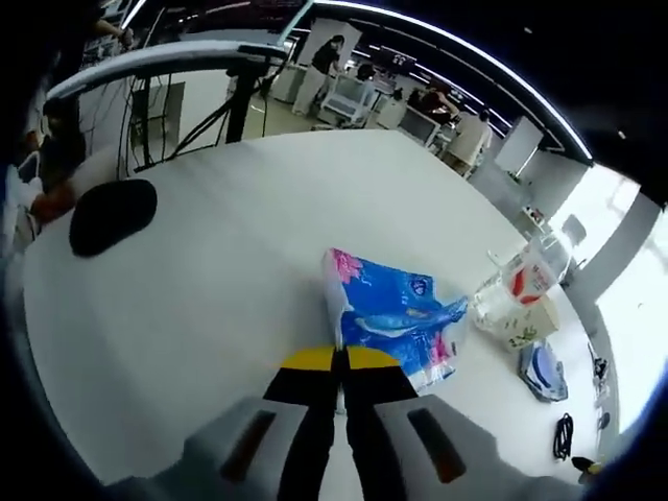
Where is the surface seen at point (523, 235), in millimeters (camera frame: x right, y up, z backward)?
(2532, 171, -2298)

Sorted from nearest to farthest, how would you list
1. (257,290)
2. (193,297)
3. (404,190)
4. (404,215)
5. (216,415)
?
(216,415)
(193,297)
(257,290)
(404,215)
(404,190)

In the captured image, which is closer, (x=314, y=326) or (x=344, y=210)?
(x=314, y=326)

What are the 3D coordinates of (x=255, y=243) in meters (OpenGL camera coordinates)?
(-0.075, 0.003, -0.180)

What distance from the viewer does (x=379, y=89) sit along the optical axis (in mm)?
2679

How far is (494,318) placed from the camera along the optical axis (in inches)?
8.31

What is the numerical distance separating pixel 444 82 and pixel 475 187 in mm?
2220

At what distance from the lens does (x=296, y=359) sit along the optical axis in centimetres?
9.4

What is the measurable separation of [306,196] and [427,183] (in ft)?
1.21

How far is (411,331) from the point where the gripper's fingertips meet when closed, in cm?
5.5

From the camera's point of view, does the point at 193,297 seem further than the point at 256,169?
No

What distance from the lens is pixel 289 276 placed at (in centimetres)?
17.3

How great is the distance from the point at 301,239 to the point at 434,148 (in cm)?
272.9

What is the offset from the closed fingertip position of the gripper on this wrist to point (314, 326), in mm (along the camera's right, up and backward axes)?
(-17, -7, -29)

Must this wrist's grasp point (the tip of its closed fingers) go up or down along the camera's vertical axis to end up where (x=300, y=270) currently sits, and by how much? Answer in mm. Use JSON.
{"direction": "up", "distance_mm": 31}

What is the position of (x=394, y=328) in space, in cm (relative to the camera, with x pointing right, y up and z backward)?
(3.4, -5.2, -13.4)

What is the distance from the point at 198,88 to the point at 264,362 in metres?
1.78

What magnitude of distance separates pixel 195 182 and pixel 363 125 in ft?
12.08

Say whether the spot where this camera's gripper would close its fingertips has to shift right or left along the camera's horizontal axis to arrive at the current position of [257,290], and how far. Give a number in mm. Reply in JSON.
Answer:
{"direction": "left", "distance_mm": 60}

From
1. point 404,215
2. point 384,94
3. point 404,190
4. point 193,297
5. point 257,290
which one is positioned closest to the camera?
point 193,297

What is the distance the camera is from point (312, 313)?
0.16 meters

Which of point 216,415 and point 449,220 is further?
point 449,220

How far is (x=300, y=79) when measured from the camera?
289.4 centimetres

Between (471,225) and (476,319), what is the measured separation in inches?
11.44

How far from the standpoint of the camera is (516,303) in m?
0.18

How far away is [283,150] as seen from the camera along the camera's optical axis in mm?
314

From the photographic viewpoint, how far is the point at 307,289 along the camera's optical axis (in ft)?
0.56
